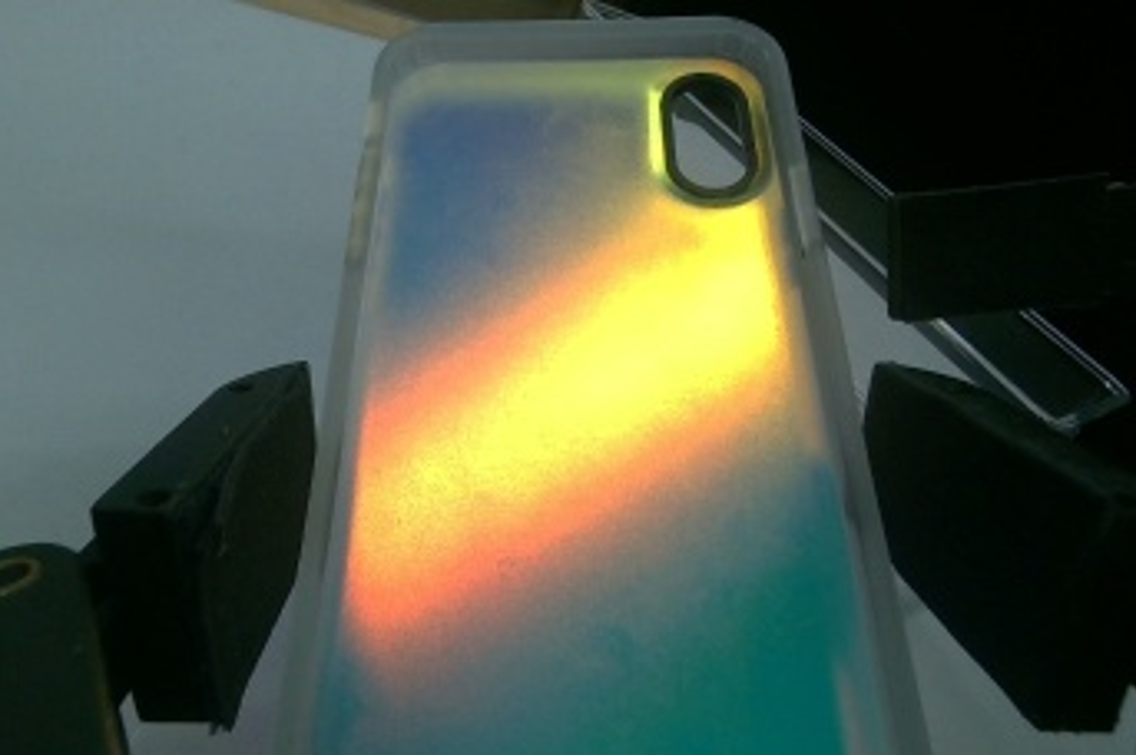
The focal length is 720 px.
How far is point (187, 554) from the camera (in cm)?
6.6
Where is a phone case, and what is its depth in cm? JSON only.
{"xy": [594, 610], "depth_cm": 7.8}
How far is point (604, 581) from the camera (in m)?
0.079
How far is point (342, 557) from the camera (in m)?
0.082
